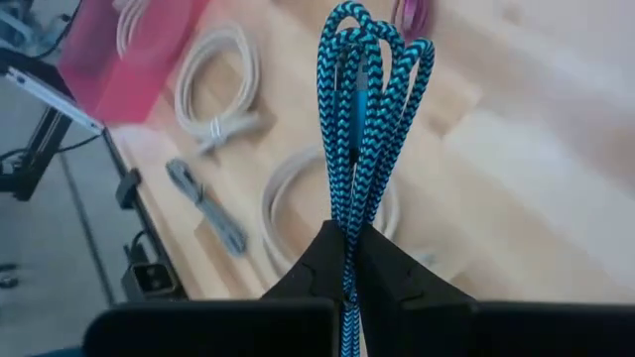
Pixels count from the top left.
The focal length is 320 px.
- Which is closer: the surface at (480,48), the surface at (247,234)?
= surface at (480,48)
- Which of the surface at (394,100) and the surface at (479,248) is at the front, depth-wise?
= surface at (394,100)
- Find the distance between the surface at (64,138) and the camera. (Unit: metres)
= 0.638
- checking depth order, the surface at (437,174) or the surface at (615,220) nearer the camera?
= surface at (615,220)
